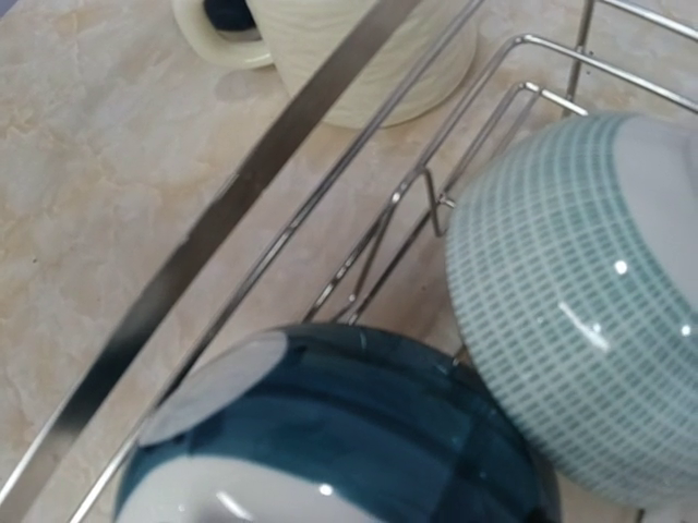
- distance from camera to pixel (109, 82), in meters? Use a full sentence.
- From the lens, pixel (109, 82) is about 0.33m away.
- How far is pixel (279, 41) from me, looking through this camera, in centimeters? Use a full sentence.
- Pixel (279, 41) appears at a camera distance of 22cm.
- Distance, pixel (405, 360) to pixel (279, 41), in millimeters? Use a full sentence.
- The distance of pixel (405, 360) from pixel (279, 41) is about 155mm.
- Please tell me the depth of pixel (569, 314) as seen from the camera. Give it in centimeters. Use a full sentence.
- Pixel (569, 314) has a depth from the camera of 11cm.
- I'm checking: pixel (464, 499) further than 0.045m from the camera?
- yes
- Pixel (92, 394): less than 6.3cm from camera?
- no
